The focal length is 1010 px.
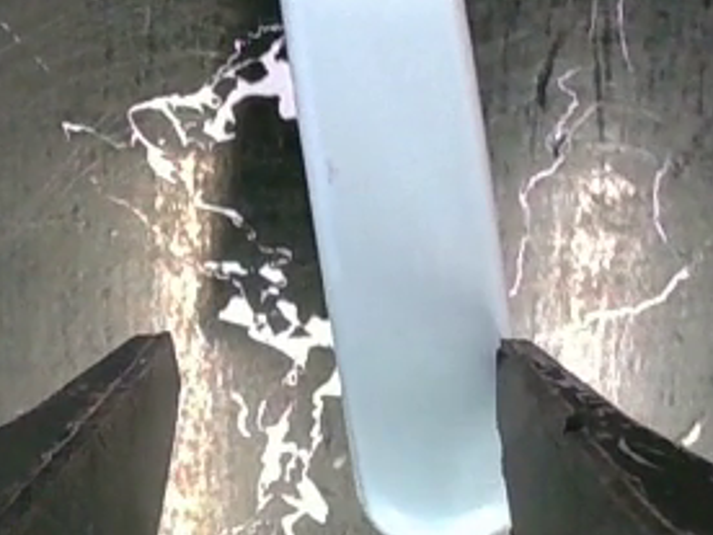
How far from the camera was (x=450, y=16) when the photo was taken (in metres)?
0.151

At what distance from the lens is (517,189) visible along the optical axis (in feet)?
0.643

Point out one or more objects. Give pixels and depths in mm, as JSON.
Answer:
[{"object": "pale blue stapler", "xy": [399, 218], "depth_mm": 153}]

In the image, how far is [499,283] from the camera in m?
0.155

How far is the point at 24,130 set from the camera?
194mm

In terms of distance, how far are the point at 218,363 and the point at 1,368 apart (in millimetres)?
45

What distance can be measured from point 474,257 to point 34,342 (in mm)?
99

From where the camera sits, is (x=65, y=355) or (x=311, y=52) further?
(x=65, y=355)

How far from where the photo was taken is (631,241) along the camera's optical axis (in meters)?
0.198

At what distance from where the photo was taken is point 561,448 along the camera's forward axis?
0.344 ft

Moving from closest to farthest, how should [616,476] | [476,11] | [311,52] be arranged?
[616,476], [311,52], [476,11]

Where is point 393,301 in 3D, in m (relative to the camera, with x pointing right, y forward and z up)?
(0.006, 0.154, -0.005)

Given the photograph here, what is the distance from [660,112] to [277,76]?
73 mm

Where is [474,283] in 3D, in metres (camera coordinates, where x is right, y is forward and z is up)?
(0.018, 0.154, -0.002)

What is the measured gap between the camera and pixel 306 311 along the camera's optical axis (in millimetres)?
203

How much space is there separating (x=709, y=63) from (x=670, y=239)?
0.034 metres

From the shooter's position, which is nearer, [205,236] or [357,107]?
[357,107]

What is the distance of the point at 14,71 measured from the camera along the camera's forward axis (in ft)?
0.628
